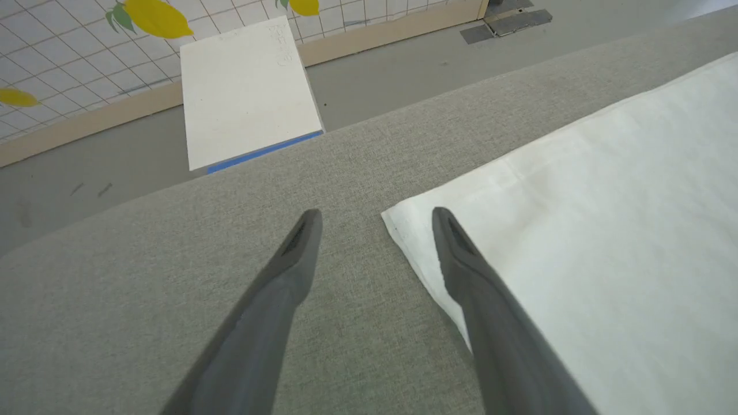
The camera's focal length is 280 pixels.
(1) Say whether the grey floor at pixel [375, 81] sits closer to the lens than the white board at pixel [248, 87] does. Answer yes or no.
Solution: no
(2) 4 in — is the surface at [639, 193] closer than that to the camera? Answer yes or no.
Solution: no
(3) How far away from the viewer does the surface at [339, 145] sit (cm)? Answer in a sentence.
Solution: Along the camera's viewing axis, the surface at [339, 145] is 20.4 cm out.
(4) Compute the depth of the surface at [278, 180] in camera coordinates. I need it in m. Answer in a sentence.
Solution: Measured from the camera, the surface at [278, 180] is 0.195 m away.
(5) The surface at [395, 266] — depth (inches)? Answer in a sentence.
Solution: Looking through the camera, the surface at [395, 266] is about 6.2 in away.
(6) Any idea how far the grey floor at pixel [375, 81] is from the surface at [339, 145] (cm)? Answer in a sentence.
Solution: The direct distance between the grey floor at pixel [375, 81] and the surface at [339, 145] works out to 53.3 cm.
